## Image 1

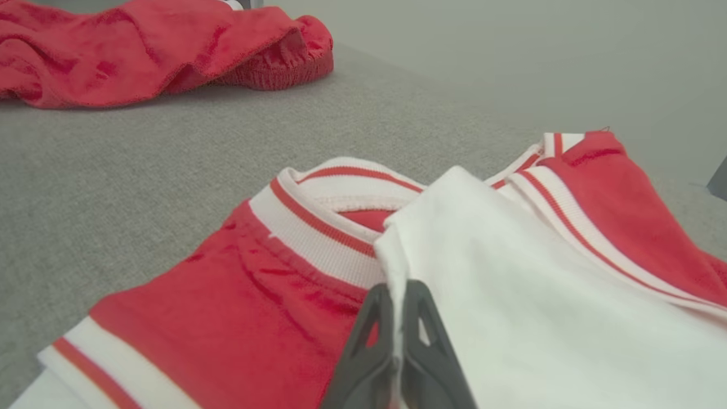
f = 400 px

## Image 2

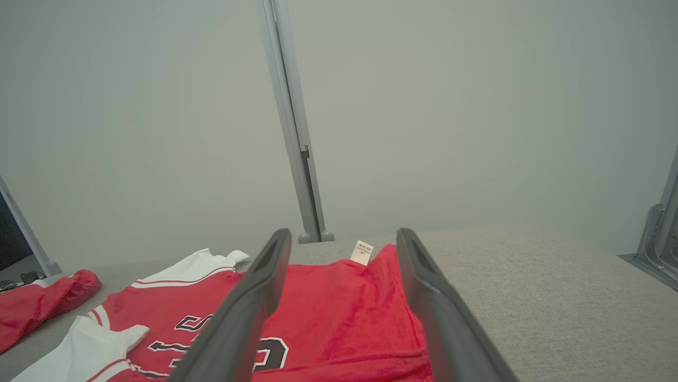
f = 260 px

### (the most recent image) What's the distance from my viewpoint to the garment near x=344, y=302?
28.8 cm

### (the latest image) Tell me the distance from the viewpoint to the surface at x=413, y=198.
73.2 cm

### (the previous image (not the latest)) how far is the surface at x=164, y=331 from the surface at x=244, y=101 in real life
17.2 cm

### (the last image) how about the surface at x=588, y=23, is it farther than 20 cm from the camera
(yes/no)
Yes

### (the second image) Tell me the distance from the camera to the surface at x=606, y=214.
69.9 cm

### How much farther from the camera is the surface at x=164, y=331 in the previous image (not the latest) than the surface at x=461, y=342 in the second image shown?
4.8 cm

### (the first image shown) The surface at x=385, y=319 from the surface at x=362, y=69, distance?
28.6 cm

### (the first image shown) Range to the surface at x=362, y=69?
33.9 cm

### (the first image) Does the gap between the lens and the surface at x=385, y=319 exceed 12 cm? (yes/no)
No

